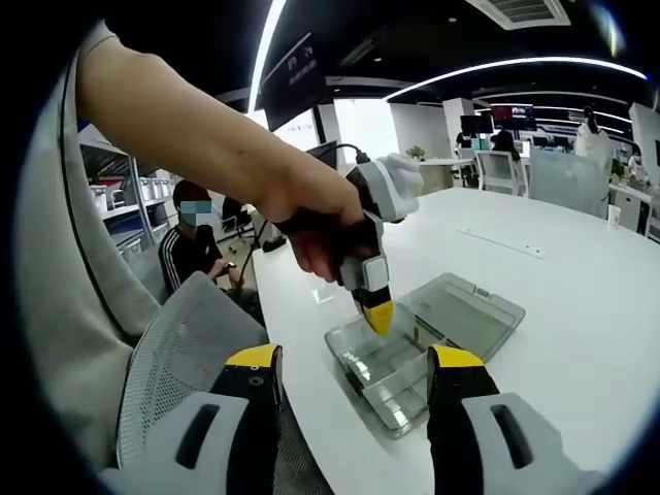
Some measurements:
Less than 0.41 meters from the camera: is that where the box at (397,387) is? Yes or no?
yes
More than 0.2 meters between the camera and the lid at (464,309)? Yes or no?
yes
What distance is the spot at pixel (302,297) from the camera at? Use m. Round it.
0.45 meters
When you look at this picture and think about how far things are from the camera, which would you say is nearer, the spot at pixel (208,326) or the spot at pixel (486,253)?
the spot at pixel (208,326)
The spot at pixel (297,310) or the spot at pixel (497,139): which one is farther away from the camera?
the spot at pixel (497,139)
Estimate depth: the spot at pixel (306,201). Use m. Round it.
0.18 meters
